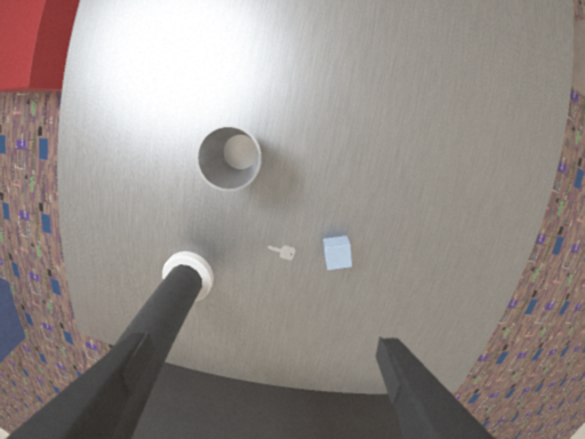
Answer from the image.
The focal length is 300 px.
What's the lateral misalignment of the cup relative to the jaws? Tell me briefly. 3.2 inches left.
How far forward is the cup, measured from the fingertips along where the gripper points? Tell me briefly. About 14.3 inches.
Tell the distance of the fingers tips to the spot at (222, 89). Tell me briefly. 15.8 inches, roughly.
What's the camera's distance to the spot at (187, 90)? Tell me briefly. 16.0 inches or so.
